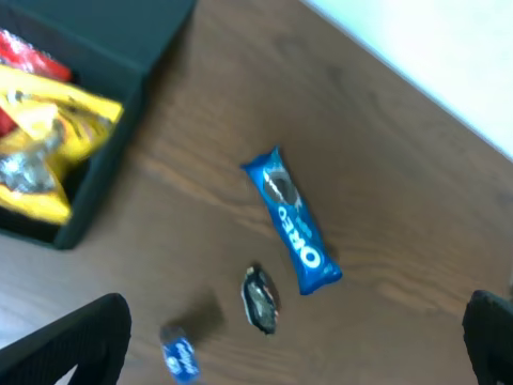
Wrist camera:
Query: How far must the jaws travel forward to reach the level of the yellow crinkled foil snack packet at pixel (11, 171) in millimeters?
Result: 207
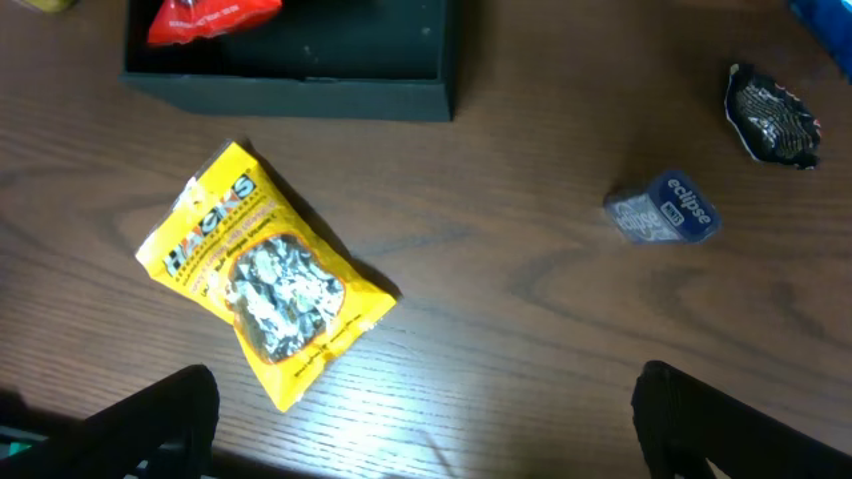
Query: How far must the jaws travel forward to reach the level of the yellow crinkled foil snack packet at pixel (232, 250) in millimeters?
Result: 192
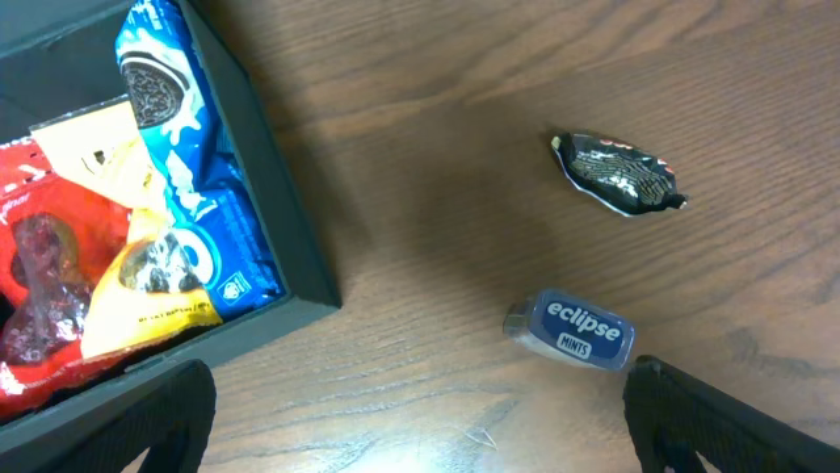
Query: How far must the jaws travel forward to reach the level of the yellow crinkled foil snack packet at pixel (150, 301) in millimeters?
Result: 106
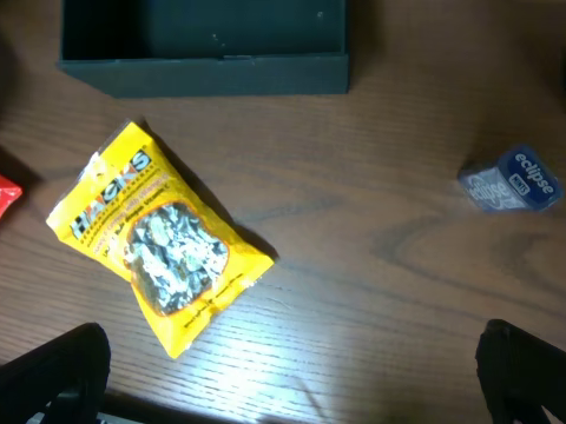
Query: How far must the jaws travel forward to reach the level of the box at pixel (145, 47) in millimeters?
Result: 285
